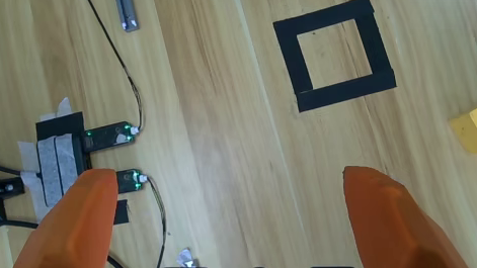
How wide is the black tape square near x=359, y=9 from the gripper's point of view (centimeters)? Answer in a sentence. The black tape square near x=359, y=9 has a width of 10.2 centimeters.
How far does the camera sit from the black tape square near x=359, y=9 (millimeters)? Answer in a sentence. The depth of the black tape square near x=359, y=9 is 416 millimeters.
